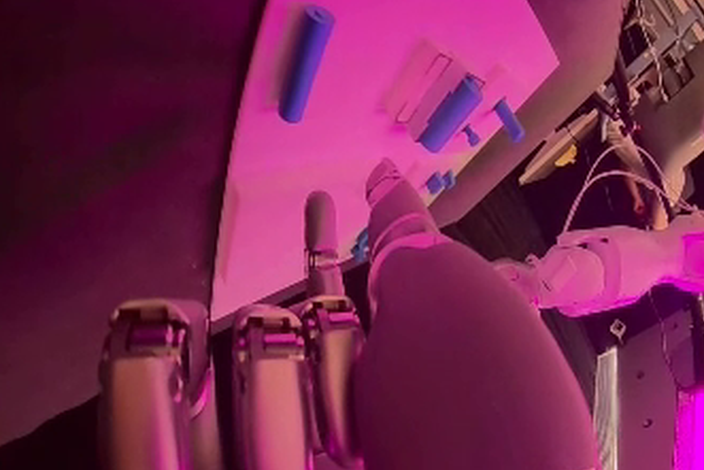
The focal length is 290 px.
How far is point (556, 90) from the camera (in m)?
0.395
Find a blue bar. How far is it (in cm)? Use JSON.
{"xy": [315, 28], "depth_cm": 10.1}
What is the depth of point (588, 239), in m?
0.395
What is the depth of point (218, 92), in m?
0.116
